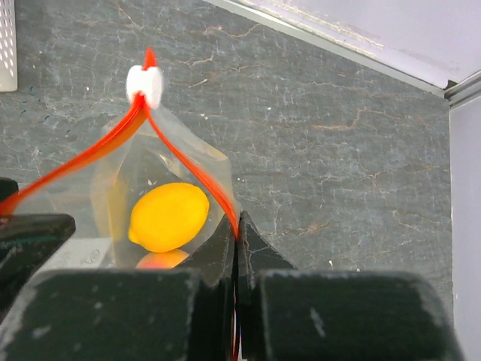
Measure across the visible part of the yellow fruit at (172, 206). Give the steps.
Actual span ≈ 8.1 cm
Opposite edges: (150, 250), (186, 182)
Apparent span = √((186 - 150)² + (250 - 182)²) = 77 px
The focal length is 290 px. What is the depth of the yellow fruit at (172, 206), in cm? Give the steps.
Depth = focal length · actual span / apparent span = 290 · 8.1 / 77 = 30.5 cm
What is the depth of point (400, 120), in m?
0.55
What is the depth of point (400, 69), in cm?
58.2
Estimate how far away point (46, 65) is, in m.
0.40
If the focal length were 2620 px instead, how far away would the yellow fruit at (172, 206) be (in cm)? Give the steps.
Depth = focal length · actual span / apparent span = 2620 · 8.1 / 77 = 275.6 cm
